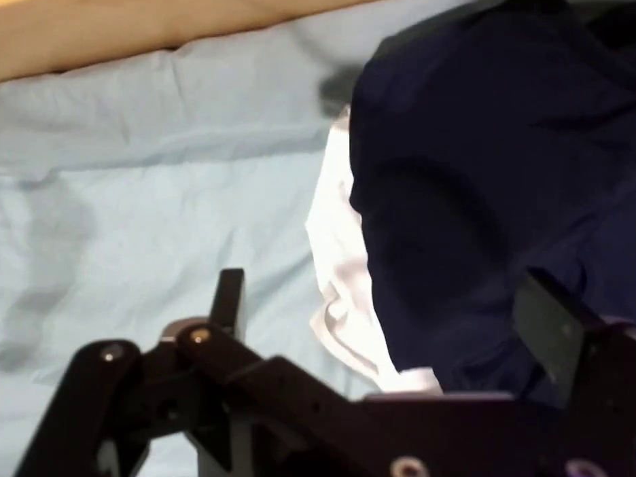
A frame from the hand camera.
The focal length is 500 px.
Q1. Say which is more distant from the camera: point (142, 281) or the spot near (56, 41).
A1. Point (142, 281).

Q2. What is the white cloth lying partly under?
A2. The dark navy cloth

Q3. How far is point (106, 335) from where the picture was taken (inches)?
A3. 20.6 in.

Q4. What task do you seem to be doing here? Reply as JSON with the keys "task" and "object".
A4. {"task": "handling or picking up cloth", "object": "dark navy fabric"}

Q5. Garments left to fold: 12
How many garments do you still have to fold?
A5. I still have 12 garments left to fold.

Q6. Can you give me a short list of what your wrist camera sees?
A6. Dark navy cloth, white cloth, light blue sheet, black gripper, tan edge

